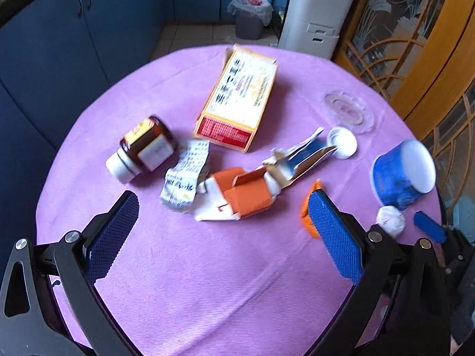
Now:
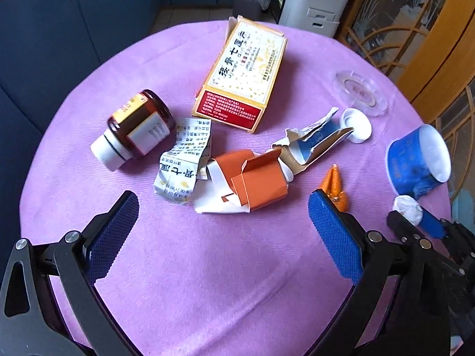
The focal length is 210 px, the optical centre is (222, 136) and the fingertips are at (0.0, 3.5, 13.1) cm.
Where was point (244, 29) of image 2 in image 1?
[239, 57]
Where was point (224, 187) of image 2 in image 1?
[219, 199]
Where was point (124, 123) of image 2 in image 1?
[134, 144]
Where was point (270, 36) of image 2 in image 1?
[262, 64]
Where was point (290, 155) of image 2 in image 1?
[278, 171]
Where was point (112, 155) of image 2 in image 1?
[124, 170]
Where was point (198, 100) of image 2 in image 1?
[198, 125]
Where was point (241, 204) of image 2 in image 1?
[232, 213]
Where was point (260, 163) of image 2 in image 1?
[250, 178]
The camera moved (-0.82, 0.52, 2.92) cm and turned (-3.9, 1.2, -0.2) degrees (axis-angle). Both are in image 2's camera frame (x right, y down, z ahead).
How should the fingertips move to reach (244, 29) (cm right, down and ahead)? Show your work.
Same point in image 1: (239, 57)
Lens distortion: too large to triangulate
Depth by eye ≈ 20.7 cm
Right of the camera ≈ 2.4 cm
Down from the camera ≈ -11.7 cm
Offset = (right, down, depth) - fingertips = (2.4, -11.7, 20.7) - (0.0, 3.5, 13.1) = (2.4, -15.2, 7.6) cm
If I closed now, would that point be between the fingertips? no
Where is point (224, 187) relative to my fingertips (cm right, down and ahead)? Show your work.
Same point in image 1: (219, 199)
Lens distortion: small
With the camera's turn undone = (219, 199) rotated by (3.9, -1.2, 0.2) degrees = (214, 184)
Parallax in x = 214 - 224 = -10 px
Pixels from centre = 214 - 222 = -8 px
Depth = (focal length · move right - pixels from centre · move ahead) / parallax = (210 · (-0.82) - (-8) · 2.92) / (-10) = (-172.2 - (-23.36)) / (-10) = -148.84 / (-10) = 14.9 cm
Right of the camera = (x - centre x) · depth / focal length = (224 - 222) · 14.9 / 210 = 0.1 cm
Down from the camera = (y - centre y) · depth / focal length = (187 - 136) · 14.9 / 210 = 3.6 cm
Offset = (right, down, depth) - fingertips = (0.1, 3.6, 14.9) - (0.0, 3.5, 13.1) = (0.1, 0.1, 1.8) cm
If I closed now, would that point be between the fingertips? no
